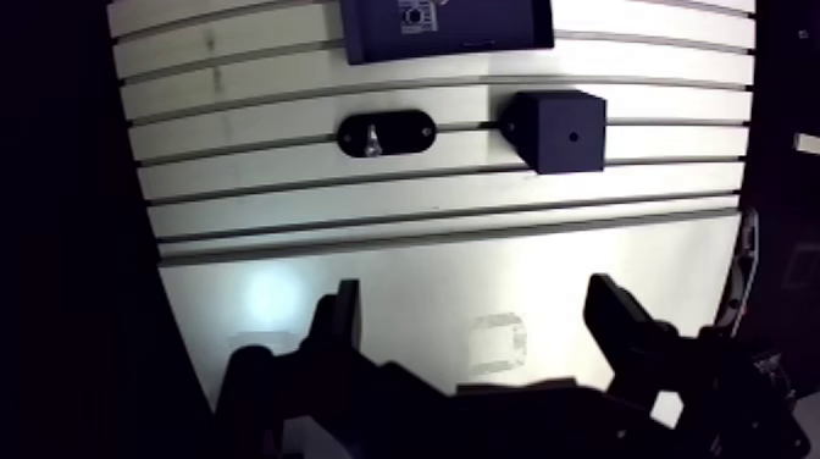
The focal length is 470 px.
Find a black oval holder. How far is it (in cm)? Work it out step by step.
Position in the image: (386, 133)
Edge pixels: (334, 137), (435, 129)
Span in pixels = √((435 − 334)² + (137 − 129)²) = 101 px
Real span ≈ 10.6 cm
Depth = focal length × real span / span in pixels = 470 × 10.6 / 101 = 49.3 cm
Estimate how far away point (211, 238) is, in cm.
53.6
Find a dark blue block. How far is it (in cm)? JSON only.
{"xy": [558, 127], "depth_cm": 42.3}
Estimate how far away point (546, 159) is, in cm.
43.7
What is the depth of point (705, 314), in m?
0.602
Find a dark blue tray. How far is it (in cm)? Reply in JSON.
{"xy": [500, 32], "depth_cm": 44.3}
